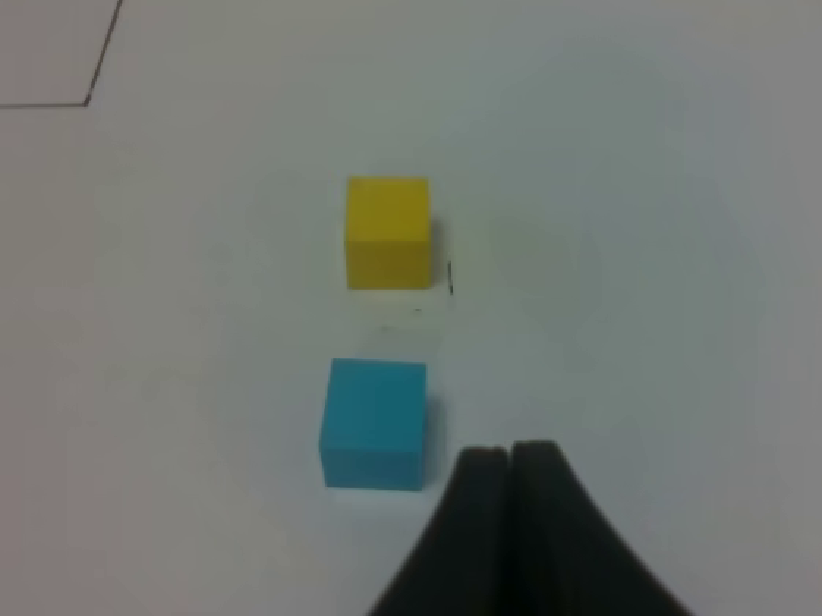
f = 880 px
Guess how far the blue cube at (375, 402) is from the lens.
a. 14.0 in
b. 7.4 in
a
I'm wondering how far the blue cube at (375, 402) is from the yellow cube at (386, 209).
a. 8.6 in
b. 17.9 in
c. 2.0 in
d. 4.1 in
d
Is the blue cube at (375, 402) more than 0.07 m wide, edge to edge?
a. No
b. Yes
a
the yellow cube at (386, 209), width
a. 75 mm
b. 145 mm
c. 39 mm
c
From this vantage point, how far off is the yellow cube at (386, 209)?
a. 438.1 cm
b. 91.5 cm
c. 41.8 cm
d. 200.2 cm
c
